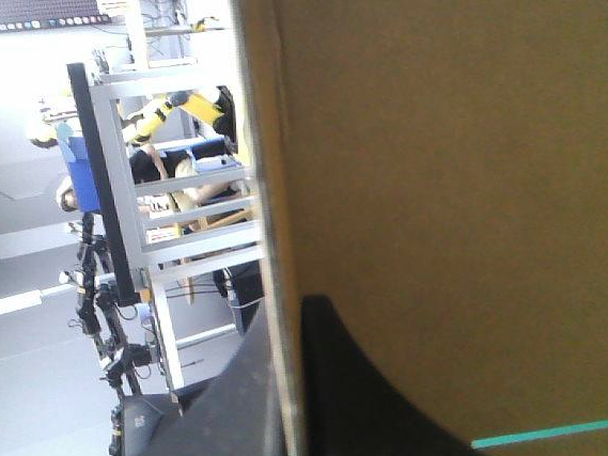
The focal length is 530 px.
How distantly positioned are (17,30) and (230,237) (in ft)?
14.490

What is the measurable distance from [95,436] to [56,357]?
99.7 cm

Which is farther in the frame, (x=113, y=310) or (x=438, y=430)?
(x=113, y=310)

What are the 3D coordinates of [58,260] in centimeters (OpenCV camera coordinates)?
(-261.9, 33.9, 564.8)

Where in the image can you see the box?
(447, 179)

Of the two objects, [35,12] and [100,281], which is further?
[35,12]

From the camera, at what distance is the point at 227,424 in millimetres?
72

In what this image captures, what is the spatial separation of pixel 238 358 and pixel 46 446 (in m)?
4.149

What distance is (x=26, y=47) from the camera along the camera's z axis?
5243mm

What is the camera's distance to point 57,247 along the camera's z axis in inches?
231.05

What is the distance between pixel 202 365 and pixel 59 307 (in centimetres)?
194.0

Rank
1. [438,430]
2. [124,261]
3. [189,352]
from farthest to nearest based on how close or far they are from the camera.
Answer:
[189,352]
[124,261]
[438,430]

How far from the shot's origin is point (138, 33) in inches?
179.81

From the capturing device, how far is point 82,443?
3.600m

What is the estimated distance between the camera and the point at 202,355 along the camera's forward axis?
3.872 metres

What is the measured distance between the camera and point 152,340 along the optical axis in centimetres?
265.0

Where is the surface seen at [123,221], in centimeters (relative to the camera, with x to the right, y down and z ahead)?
(-68.3, -2.5, 199.1)

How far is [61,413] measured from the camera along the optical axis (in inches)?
150.88
